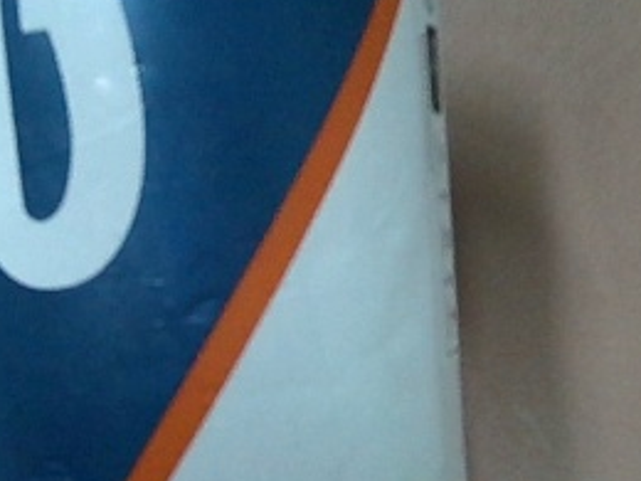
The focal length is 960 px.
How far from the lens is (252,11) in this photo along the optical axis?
0.318 feet

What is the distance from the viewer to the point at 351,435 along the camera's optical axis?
104 millimetres

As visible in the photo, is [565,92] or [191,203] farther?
[565,92]

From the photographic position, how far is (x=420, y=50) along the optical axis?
111mm

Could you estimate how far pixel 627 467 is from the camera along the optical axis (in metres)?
0.215

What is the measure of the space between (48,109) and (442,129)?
0.046m

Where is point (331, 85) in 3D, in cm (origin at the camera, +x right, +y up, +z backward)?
(0.1, 1.6, -10.2)

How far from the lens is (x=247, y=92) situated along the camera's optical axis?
3.84 inches

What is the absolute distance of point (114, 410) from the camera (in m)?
0.099

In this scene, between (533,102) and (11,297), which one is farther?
(533,102)

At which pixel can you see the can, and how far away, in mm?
[168,321], 98 mm

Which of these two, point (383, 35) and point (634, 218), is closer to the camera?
point (383, 35)

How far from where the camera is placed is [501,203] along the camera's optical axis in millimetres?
215

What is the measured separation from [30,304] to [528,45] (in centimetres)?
14.4

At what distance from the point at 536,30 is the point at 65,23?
13.8cm

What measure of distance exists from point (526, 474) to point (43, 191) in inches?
6.06

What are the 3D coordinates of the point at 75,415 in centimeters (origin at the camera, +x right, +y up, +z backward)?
(-2.6, -1.9, -10.0)

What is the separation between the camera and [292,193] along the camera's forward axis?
0.329ft
